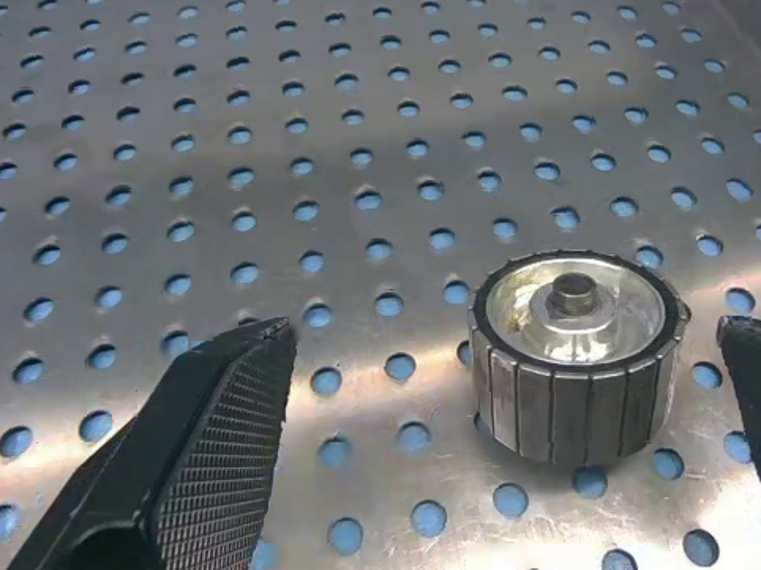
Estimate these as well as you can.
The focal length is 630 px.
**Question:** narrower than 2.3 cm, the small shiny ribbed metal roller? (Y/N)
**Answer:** N

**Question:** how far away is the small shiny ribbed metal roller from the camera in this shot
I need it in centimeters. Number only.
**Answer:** 12.9

